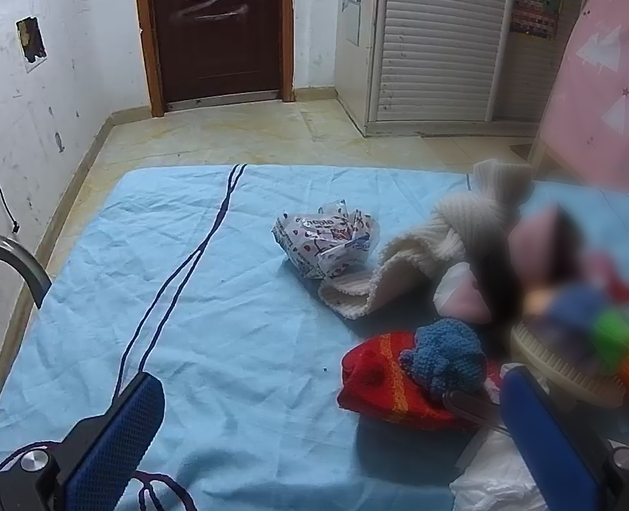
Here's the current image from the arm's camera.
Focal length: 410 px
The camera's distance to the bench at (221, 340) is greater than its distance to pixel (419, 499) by 0.07 m.
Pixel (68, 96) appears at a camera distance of 1.60 m.
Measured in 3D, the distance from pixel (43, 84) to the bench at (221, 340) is 1.73 m.
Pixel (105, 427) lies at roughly 0.08 m from the camera.
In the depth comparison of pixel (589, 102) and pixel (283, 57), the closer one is pixel (589, 102).
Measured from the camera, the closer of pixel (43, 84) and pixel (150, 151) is pixel (43, 84).
